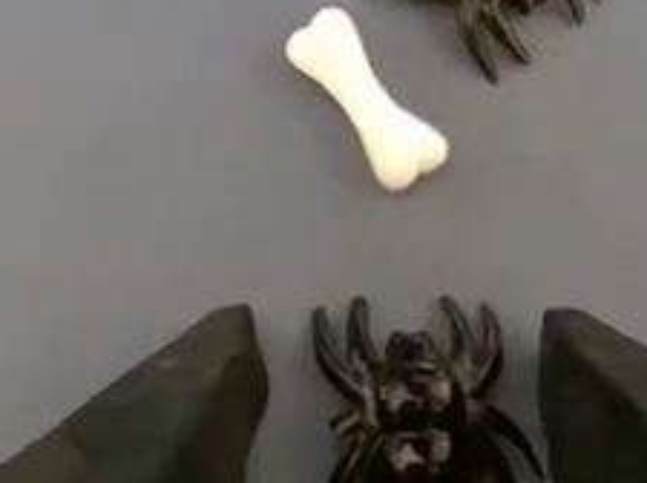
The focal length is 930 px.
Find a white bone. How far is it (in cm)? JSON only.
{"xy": [372, 130], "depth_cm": 11.4}
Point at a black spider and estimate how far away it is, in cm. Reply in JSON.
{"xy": [415, 458], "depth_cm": 10.2}
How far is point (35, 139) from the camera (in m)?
0.115
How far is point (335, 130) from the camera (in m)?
0.117
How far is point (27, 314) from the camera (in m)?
0.108
